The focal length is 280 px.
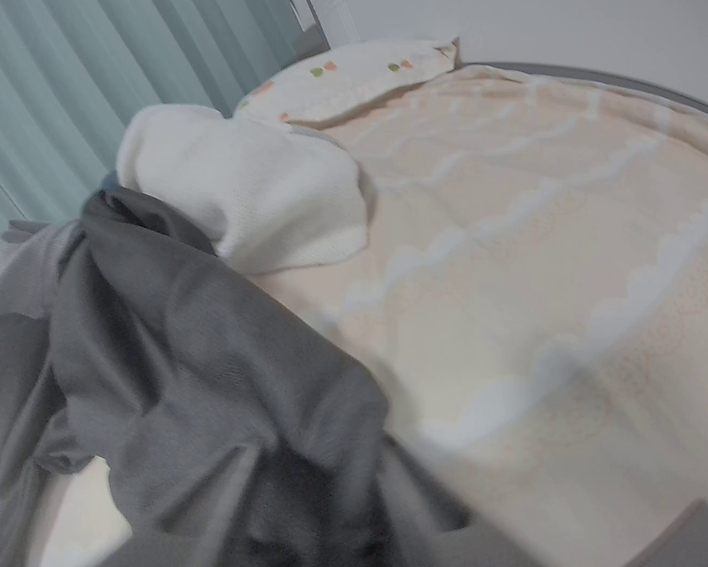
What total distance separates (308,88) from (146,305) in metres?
0.43

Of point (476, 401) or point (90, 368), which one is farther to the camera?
point (90, 368)

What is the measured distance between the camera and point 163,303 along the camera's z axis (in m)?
0.10

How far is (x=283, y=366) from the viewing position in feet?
0.29

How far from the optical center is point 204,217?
0.471ft

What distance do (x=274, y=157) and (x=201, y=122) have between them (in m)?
0.06

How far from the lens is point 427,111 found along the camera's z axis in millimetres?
329

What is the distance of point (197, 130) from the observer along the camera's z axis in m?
0.14

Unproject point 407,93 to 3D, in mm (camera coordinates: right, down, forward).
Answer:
(98, -308, 413)

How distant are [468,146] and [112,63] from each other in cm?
147.2

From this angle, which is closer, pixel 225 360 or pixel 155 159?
pixel 225 360

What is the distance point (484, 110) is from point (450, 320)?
0.968 feet

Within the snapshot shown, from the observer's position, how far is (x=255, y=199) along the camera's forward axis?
0.461ft

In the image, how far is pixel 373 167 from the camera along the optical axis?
234mm

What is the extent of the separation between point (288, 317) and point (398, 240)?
8.3cm

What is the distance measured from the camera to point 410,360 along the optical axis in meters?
0.10

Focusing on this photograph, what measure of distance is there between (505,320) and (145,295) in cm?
15.2

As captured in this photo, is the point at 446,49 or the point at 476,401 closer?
the point at 476,401

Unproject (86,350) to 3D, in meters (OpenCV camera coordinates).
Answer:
(-0.147, 0.038, 0.110)

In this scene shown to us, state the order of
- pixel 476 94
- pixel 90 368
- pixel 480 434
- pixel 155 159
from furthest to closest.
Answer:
1. pixel 476 94
2. pixel 155 159
3. pixel 90 368
4. pixel 480 434

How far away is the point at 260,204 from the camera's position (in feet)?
0.46

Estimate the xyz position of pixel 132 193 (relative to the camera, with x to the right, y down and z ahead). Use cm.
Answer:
(-13.1, -5.6, 13.2)

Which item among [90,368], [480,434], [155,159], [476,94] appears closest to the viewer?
[480,434]
